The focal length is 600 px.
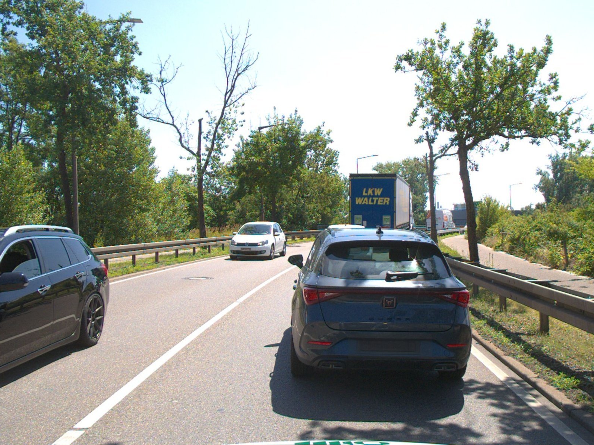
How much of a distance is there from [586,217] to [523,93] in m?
5.85

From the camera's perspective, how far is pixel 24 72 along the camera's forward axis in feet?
55.0

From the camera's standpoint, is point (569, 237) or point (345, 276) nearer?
point (345, 276)

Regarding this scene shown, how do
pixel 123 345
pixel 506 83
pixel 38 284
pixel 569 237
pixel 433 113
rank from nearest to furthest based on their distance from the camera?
pixel 38 284, pixel 123 345, pixel 506 83, pixel 433 113, pixel 569 237

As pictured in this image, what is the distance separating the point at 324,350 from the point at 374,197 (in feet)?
91.1

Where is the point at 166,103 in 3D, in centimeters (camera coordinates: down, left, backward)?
(-495, 566, -2618)

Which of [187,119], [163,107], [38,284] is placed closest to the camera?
[38,284]

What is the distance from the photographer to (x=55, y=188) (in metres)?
29.2

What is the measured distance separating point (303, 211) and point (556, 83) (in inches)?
1587

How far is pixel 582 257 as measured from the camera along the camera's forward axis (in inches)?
628

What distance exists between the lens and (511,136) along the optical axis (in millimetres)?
14656

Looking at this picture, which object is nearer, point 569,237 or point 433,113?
point 433,113

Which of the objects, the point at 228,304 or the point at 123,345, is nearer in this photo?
the point at 123,345

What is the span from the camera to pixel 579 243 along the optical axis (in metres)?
17.3

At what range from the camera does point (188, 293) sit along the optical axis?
41.9ft

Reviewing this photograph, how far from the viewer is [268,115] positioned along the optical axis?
133 ft

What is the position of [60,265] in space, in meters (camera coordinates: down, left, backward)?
(0.52, 3.02, -7.73)

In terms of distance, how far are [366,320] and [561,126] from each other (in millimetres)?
12417

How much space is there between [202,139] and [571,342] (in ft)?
77.1

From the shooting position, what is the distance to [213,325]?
891 centimetres

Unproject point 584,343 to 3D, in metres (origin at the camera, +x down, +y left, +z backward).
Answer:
(1.37, -3.40, -7.04)

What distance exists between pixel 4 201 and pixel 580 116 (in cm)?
2157

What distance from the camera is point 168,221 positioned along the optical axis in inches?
1428
